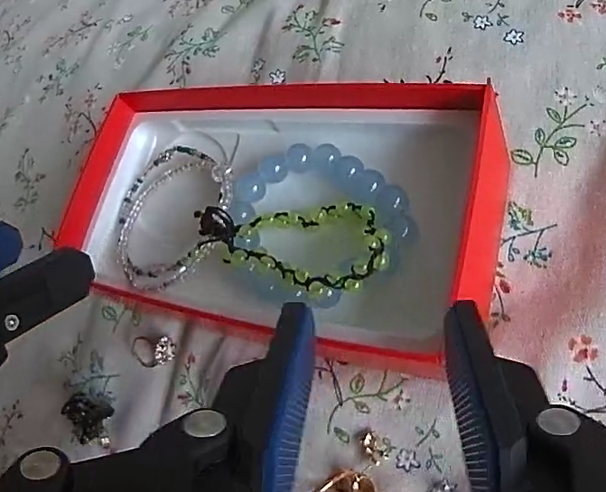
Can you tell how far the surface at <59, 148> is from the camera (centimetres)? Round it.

34 centimetres

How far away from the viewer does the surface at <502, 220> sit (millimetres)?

209 millimetres

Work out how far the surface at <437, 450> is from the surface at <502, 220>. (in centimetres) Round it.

9 centimetres

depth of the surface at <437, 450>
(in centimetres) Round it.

19 centimetres

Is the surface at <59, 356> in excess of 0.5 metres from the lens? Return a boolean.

False

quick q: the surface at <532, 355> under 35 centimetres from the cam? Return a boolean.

True

